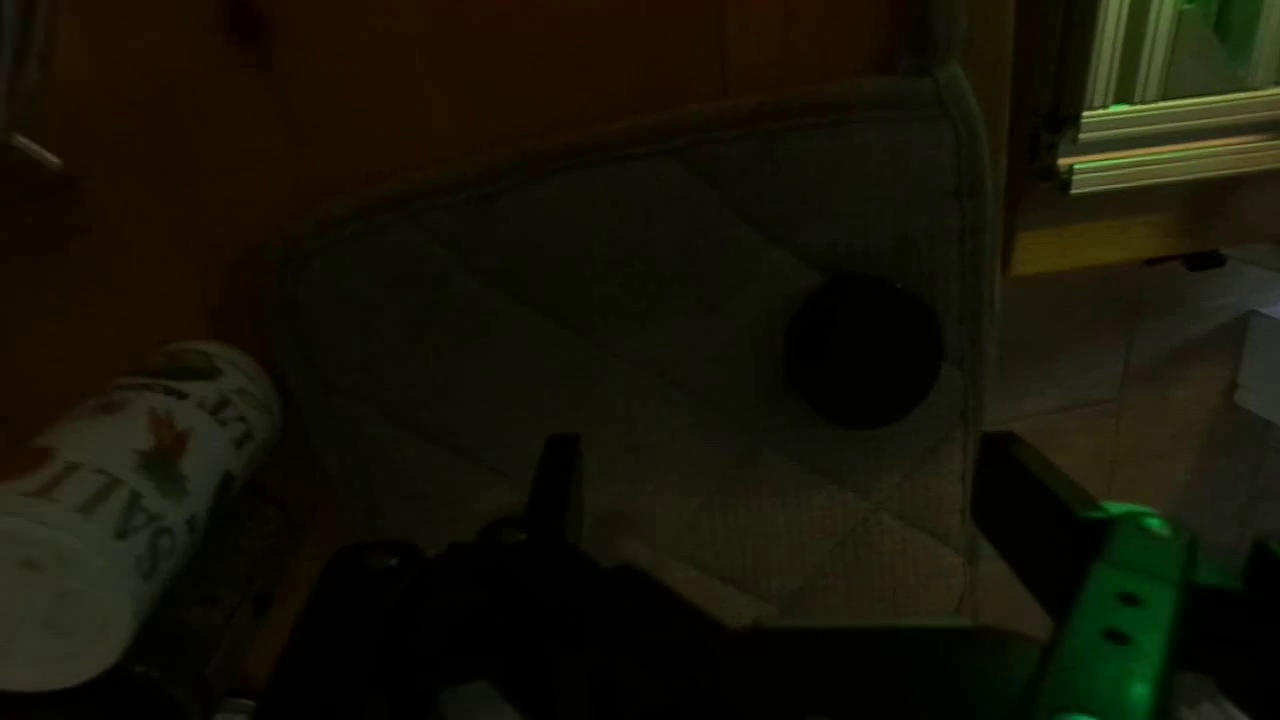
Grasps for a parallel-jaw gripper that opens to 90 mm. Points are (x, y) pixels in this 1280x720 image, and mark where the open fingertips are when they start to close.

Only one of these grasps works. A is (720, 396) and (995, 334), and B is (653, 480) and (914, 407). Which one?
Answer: A

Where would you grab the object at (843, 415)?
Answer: [[771, 413], [951, 276]]

